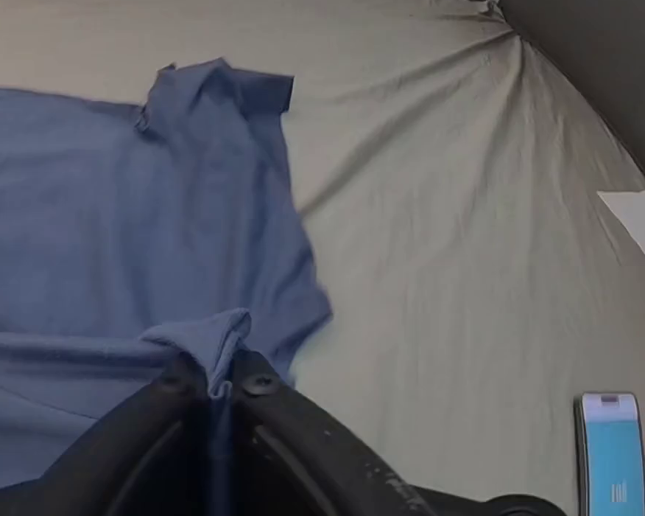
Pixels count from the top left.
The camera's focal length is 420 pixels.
Report the depth value at point (562, 339). In centimeters, please. Tell me briefly.
Maybe 34.3 centimeters.
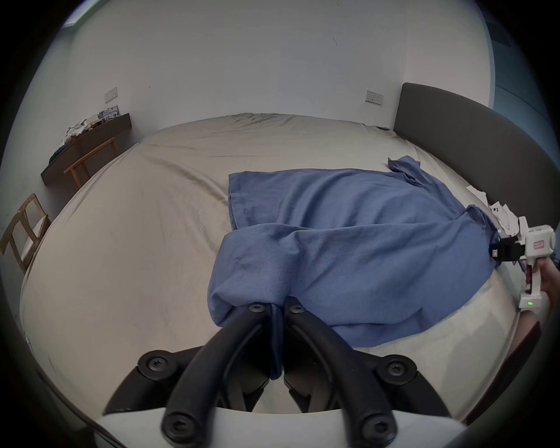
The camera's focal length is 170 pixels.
Report the depth value at point (185, 250). In centimeters, please. Tell me briefly.
Maybe 19.1 centimeters.
